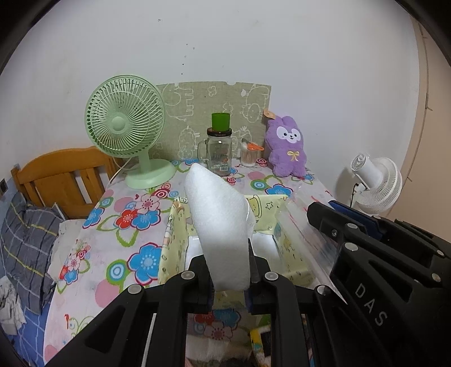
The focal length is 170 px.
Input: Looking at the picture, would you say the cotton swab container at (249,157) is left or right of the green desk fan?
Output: right
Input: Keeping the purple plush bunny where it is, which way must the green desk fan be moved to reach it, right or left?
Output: right
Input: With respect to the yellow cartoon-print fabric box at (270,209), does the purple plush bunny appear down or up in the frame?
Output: up
